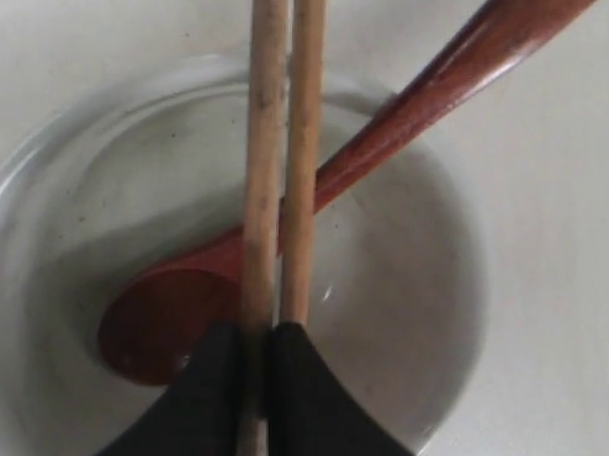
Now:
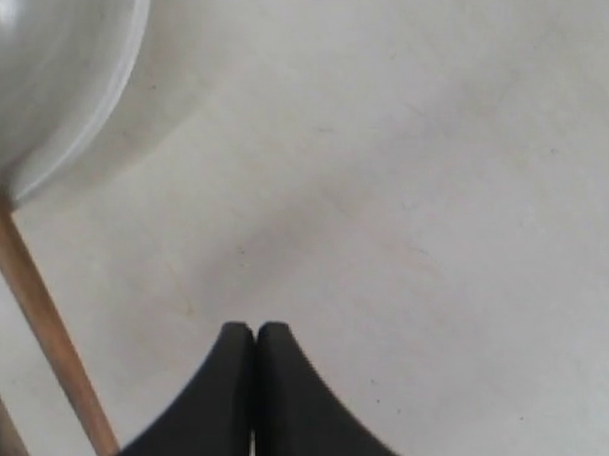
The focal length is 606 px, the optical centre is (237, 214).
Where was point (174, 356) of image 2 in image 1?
out of view
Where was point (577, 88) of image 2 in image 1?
[580, 434]
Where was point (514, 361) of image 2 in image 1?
out of view
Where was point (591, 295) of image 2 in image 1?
out of view
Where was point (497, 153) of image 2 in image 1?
out of view
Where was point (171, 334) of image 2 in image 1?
out of view
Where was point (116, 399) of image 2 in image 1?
out of view
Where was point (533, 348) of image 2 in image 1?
out of view
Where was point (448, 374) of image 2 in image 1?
out of view
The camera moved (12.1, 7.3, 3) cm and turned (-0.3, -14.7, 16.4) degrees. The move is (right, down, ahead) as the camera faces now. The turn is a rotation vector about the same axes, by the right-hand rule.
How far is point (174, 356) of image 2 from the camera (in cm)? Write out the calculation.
In image 1: out of view, so can't triangulate
Depth ≈ 19.6 cm
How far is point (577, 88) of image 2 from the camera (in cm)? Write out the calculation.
In image 1: (580, 434)
Lens distortion: small
Without the rotation = (580, 434) rotated by (0.3, 14.7, -16.4) degrees = (889, 325)
Disparity in x = 889 − 577 = 312 px
Pixels from centre = 889 − 237 = 652 px
Depth = (focal length × move right − pixels from centre × move ahead) / disparity = (606 × 12.1 − 652 × 3) / 312 = (7332.6 − 1956) / 312 = 5376.6 / 312 = 17.2 cm
